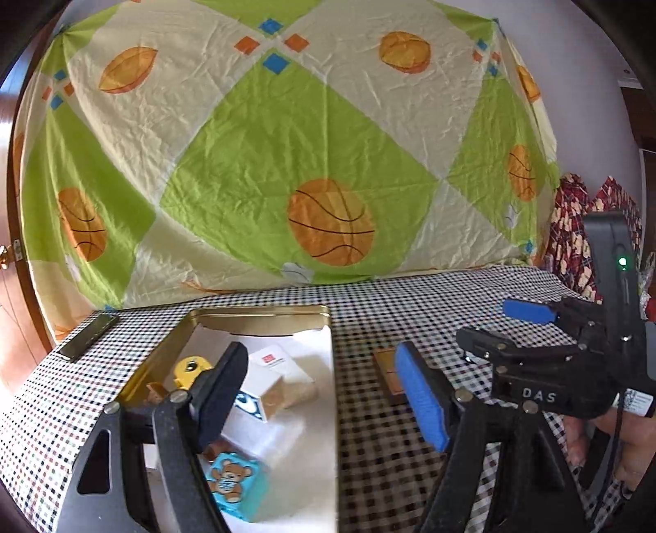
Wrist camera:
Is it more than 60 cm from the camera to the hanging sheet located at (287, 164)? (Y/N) N
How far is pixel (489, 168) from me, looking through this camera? 44.8 cm
